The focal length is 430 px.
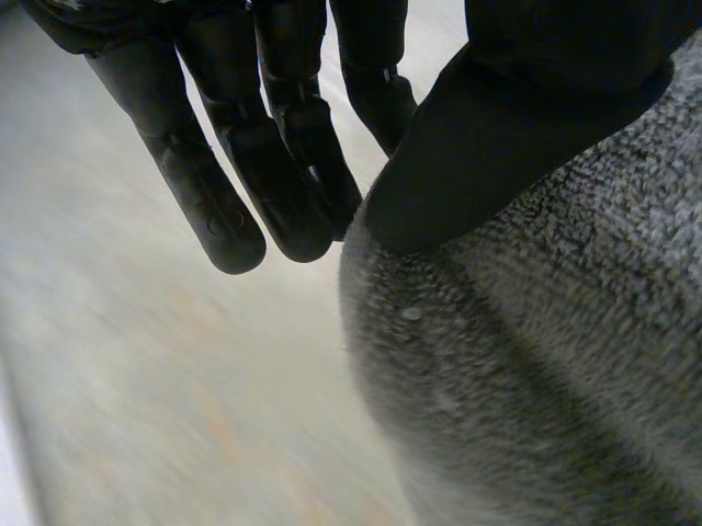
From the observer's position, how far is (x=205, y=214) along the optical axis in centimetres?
12.0

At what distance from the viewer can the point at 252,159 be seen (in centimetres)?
13.0
